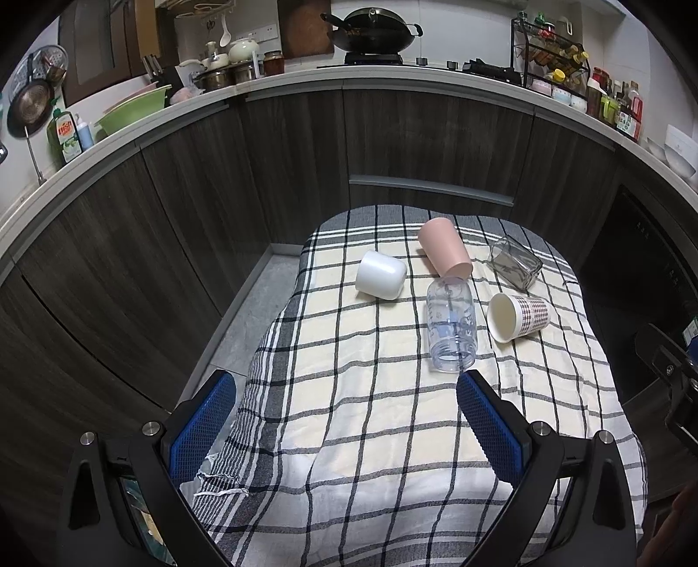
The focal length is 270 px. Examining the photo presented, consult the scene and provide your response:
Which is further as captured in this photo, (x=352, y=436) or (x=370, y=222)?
(x=370, y=222)

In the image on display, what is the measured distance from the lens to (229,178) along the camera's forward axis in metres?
0.795

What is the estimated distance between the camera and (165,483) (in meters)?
0.044

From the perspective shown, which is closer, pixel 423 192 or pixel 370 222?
pixel 370 222

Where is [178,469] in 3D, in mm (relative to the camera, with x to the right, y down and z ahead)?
(-50, 52, 56)

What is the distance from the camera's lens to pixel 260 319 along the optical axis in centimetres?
101.1

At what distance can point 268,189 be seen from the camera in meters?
0.967

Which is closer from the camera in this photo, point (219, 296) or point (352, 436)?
point (352, 436)

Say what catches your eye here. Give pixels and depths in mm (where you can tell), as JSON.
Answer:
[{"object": "clear plastic cup", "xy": [450, 331]}, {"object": "white cup", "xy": [381, 275], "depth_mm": 378}, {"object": "smoky glass", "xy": [515, 262]}, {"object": "pink cup", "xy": [444, 253], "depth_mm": 411}, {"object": "checked cloth", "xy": [371, 418], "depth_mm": 294}, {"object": "checked paper cup", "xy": [518, 317], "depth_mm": 305}]

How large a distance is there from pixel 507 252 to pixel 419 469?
15.35 inches

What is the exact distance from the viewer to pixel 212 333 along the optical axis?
0.855 metres

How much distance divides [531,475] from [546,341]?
400 mm

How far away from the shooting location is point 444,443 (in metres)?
0.263

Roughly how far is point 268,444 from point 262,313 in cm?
81.1

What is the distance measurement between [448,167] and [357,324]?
2.119ft

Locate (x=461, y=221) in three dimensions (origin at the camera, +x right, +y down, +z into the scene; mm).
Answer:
(266, -169, 556)

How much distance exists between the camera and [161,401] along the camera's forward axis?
1.997ft

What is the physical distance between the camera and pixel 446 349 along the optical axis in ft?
0.974
